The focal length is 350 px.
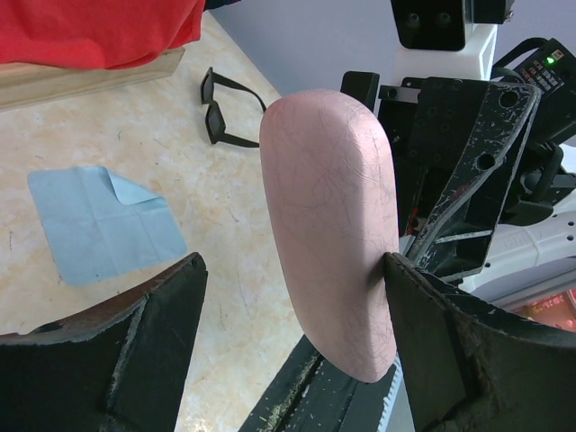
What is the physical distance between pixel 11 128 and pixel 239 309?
0.324 m

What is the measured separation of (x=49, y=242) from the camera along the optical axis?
342mm

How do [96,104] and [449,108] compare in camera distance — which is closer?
[449,108]

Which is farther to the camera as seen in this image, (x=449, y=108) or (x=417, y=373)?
(x=449, y=108)

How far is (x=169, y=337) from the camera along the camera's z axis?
10.6 cm

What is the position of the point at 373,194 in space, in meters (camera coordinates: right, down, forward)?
(0.029, -0.008, 0.129)

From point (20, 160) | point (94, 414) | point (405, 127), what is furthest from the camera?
point (20, 160)

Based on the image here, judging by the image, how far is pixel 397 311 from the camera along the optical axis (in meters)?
0.127

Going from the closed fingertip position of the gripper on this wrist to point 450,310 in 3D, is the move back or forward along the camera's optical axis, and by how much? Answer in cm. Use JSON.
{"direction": "back", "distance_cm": 6.3}

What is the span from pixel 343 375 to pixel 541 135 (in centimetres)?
37.2

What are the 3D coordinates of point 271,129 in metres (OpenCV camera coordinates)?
(-0.008, -0.035, 0.140)

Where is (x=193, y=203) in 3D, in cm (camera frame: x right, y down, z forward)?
(-13.5, -1.7, 47.6)

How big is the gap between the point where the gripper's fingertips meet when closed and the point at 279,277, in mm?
362

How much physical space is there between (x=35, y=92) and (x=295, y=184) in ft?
1.327

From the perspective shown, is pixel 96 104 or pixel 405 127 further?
pixel 96 104

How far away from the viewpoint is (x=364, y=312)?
0.155 metres

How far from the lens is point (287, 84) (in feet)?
2.783

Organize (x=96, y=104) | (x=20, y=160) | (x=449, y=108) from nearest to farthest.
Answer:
(x=449, y=108) < (x=20, y=160) < (x=96, y=104)

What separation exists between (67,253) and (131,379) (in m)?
0.322

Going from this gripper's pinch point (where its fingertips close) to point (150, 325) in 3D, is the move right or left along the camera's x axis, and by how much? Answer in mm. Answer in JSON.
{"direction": "left", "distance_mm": 39}

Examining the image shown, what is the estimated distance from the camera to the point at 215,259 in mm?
453

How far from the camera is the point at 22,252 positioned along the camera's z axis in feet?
1.058

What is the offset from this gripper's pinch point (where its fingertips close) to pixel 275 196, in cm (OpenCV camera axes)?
(-0.8, -2.8, 0.3)

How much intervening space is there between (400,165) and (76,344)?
20.3 cm

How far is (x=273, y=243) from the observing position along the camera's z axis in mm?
531

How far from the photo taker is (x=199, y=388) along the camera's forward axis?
358 mm

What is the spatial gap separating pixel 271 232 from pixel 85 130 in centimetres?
28.1
